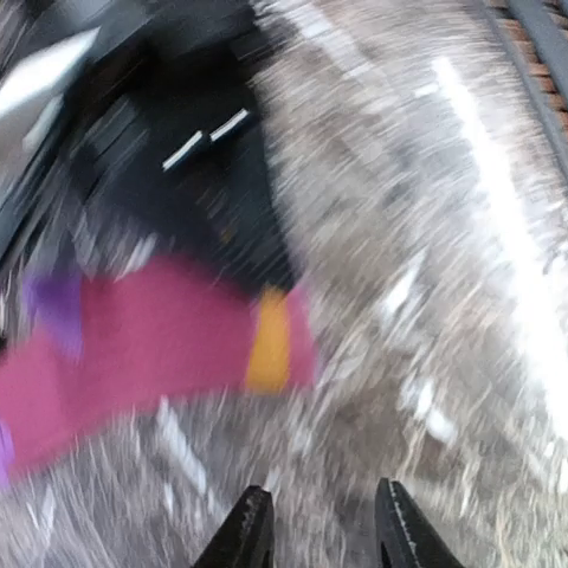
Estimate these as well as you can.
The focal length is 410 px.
* **approach-axis distance from the jaw tips to the salmon-pink sock (inches):** 3.8
* **left or right from the fingertips to the salmon-pink sock:** left
